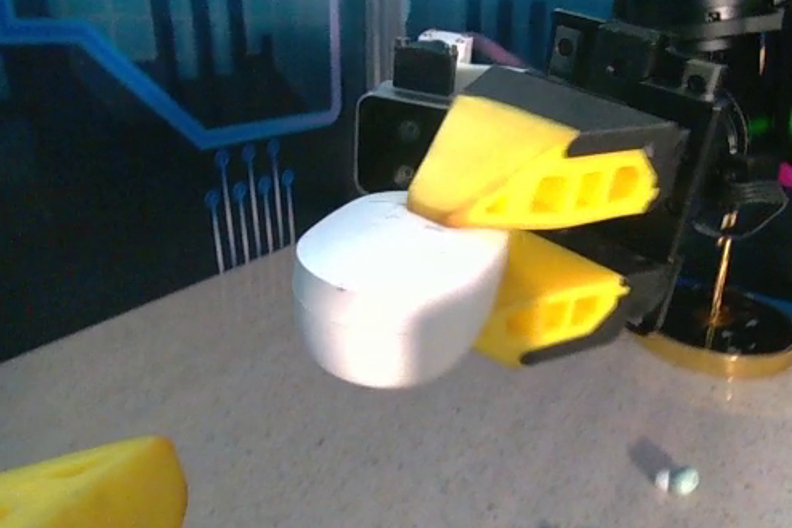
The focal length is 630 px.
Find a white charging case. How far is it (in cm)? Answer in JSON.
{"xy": [393, 288], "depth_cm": 11.6}
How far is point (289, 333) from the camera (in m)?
0.567
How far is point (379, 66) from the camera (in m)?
0.833
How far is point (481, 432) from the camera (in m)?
0.446
